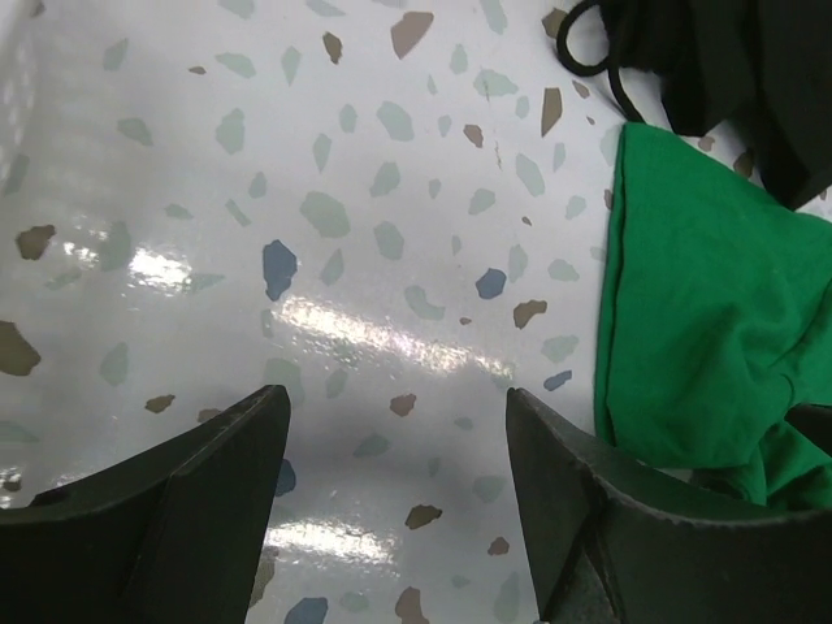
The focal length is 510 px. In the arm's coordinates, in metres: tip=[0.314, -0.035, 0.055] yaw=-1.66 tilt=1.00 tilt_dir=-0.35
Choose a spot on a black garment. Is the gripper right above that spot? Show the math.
Black garment: pixel (744, 61)
Spot straight below the gripper: (355, 393)
Offset right in the picture ≈ 0.178 m
Offset up in the picture ≈ 0.155 m
Picture right, in the arm's axes = (cos(yaw), sin(yaw)) = (cos(-1.66), sin(-1.66)) = (-0.089, -0.996)
Picture up, in the arm's axes = (-sin(yaw), cos(yaw)) = (0.996, -0.089)
Move = offset right × picture right + offset up × picture up = 0.178 × (-0.089, -0.996) + 0.155 × (0.996, -0.089) = (0.139, -0.191) m
New position = tip + move = (0.314, -0.035) + (0.139, -0.191) = (0.453, -0.226) m
Length of the move = √(0.139² + (-0.191)²) = 0.236 m
Lined up (within 0.02 m)? 0.236 ≥ 0.02, so no
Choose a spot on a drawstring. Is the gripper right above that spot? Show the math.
Drawstring: pixel (625, 29)
Spot straight below the gripper: (355, 393)
Offset right in the picture ≈ 0.122 m
Offset up in the picture ≈ 0.169 m
Picture right, in the arm's axes = (cos(yaw), sin(yaw)) = (cos(-1.66), sin(-1.66)) = (-0.089, -0.996)
Picture up, in the arm's axes = (-sin(yaw), cos(yaw)) = (0.996, -0.089)
Move = offset right × picture right + offset up × picture up = 0.122 × (-0.089, -0.996) + 0.169 × (0.996, -0.089) = (0.157, -0.137) m
New position = tip + move = (0.314, -0.035) + (0.157, -0.137) = (0.471, -0.172) m
Length of the move = √(0.157² + (-0.137)²) = 0.208 m
Lined up (within 0.02 m)? 0.208 ≥ 0.02, so no
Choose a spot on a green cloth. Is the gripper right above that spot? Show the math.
Green cloth: pixel (715, 325)
Spot straight below the gripper: (355, 393)
Offset right in the picture ≈ 0.181 m
Offset up in the picture ≈ 0.030 m
Picture right, in the arm's axes = (cos(yaw), sin(yaw)) = (cos(-1.66), sin(-1.66)) = (-0.089, -0.996)
Picture up, in the arm's axes = (-sin(yaw), cos(yaw)) = (0.996, -0.089)
Move = offset right × picture right + offset up × picture up = 0.181 × (-0.089, -0.996) + 0.030 × (0.996, -0.089) = (0.014, -0.183) m
New position = tip + move = (0.314, -0.035) + (0.014, -0.183) = (0.328, -0.218) m
Length of the move = √(0.014² + (-0.183)²) = 0.184 m
Lined up (within 0.02 m)? 0.184 ≥ 0.02, so no
